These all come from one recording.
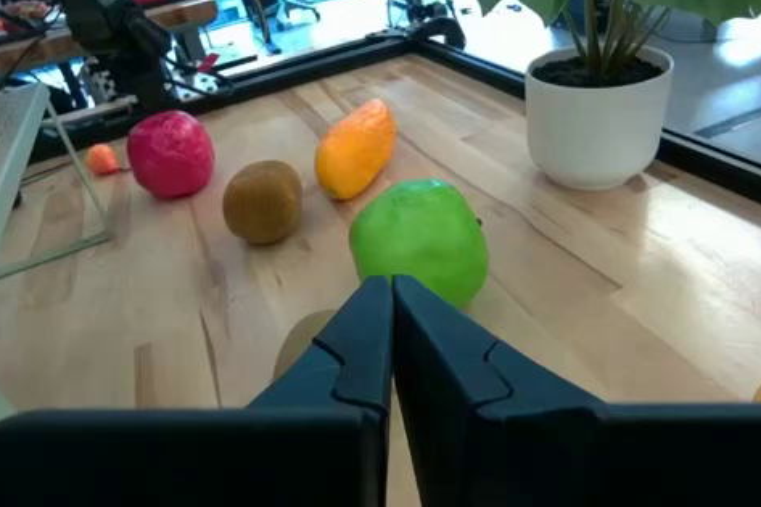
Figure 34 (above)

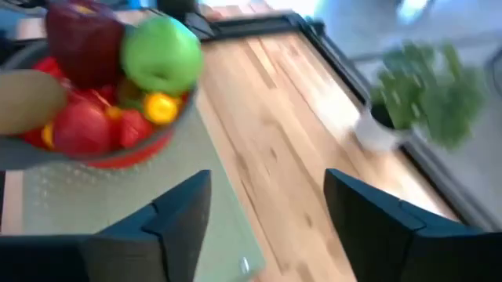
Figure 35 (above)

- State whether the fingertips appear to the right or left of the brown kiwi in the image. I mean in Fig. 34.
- Right
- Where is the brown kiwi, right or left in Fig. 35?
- Left
